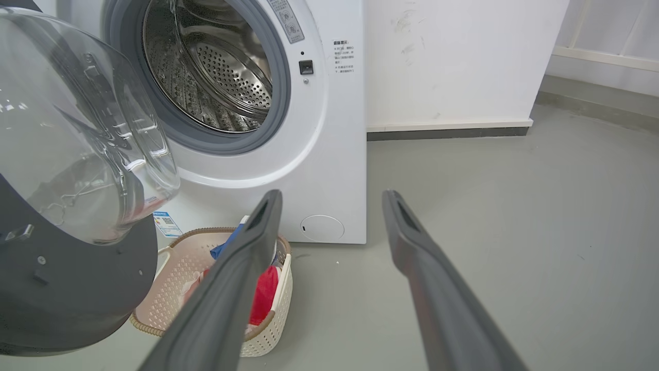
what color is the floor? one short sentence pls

The floor is grey.

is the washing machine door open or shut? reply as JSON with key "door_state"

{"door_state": "open"}

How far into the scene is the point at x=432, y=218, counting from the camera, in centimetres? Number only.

77.0

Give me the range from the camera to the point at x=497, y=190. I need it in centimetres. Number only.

83.1

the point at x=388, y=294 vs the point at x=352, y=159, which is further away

point at x=388, y=294

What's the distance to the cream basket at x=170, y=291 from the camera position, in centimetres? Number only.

56.6

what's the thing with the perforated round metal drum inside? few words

a front-load washing machine

